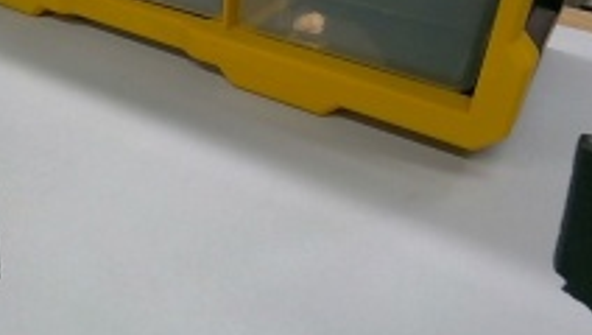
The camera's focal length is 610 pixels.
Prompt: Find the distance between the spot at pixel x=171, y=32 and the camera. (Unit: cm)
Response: 30.2 cm

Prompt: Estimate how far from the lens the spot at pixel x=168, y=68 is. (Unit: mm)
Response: 305 mm

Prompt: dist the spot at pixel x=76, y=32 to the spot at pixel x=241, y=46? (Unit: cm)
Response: 11.3 cm

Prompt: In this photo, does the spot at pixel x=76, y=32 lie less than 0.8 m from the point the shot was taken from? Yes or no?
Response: yes

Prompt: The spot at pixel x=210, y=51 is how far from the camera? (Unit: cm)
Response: 29.3 cm

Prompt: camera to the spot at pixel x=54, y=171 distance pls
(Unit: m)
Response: 0.232 m

